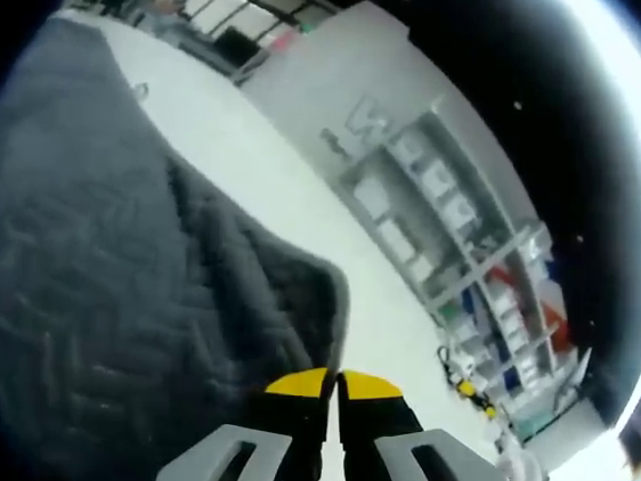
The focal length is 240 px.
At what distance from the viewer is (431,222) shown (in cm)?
251.2

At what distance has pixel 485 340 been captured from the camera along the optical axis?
2648mm

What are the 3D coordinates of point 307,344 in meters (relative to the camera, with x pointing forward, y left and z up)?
(0.134, 0.008, -0.062)

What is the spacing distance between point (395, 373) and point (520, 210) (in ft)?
10.45

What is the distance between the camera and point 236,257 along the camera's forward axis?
0.525 feet

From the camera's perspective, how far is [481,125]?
217.6cm

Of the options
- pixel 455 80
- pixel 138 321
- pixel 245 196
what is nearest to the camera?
pixel 138 321

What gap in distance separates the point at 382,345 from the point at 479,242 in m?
2.77

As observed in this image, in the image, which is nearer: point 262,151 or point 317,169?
point 262,151

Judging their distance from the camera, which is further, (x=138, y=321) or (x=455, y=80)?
(x=455, y=80)

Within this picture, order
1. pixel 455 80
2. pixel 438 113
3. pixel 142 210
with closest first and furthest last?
1. pixel 142 210
2. pixel 438 113
3. pixel 455 80

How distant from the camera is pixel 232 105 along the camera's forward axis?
1.926 ft

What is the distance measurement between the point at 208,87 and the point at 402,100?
2435mm

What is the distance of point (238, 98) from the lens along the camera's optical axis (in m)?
0.76

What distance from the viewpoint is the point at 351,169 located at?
2553mm

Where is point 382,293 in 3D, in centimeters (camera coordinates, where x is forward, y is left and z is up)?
(53.4, -14.2, -12.1)

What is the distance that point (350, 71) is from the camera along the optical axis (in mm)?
2274

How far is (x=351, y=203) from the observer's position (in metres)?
2.29

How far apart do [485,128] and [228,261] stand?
316.6cm

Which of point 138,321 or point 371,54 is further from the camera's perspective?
point 371,54

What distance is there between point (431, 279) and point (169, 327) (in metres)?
2.89

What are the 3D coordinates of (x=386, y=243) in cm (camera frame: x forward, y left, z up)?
(230.2, -63.7, -2.4)

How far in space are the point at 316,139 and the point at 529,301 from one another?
3.24 m
